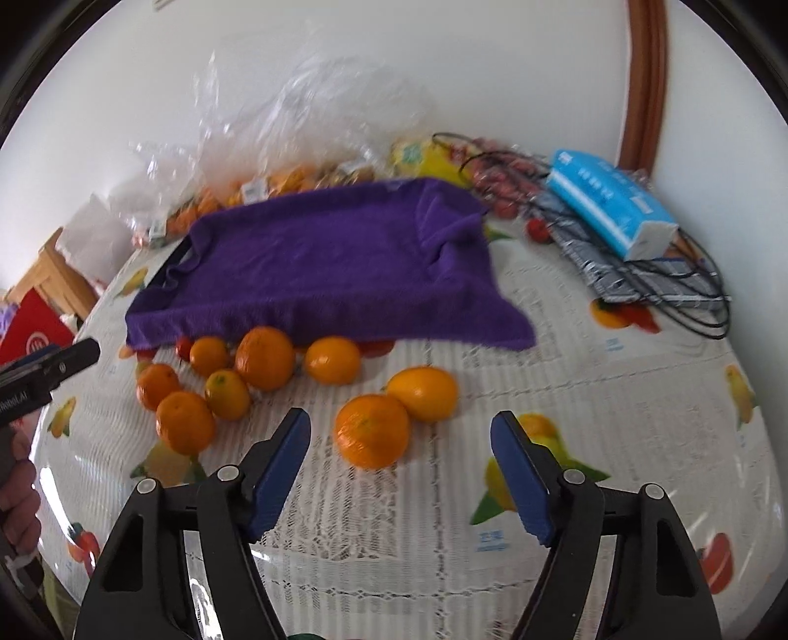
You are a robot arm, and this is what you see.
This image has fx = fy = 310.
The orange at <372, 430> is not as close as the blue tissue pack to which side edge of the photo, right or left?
Right
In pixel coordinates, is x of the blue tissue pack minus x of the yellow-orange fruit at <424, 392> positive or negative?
Positive
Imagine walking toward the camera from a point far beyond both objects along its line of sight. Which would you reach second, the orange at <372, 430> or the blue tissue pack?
The orange
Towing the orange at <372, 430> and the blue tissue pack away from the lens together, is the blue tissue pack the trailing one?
No
